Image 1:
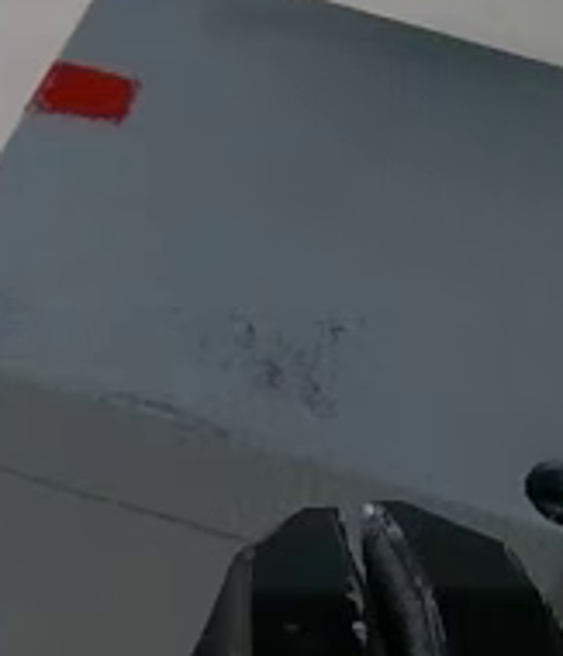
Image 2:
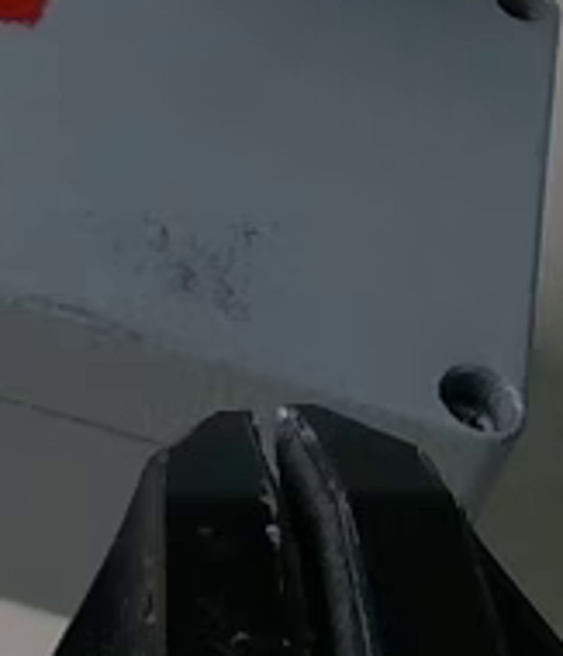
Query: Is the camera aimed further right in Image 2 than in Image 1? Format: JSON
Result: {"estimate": "yes"}
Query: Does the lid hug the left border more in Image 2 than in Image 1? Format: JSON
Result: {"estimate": "yes"}
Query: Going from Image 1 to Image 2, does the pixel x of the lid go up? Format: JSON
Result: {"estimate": "no"}
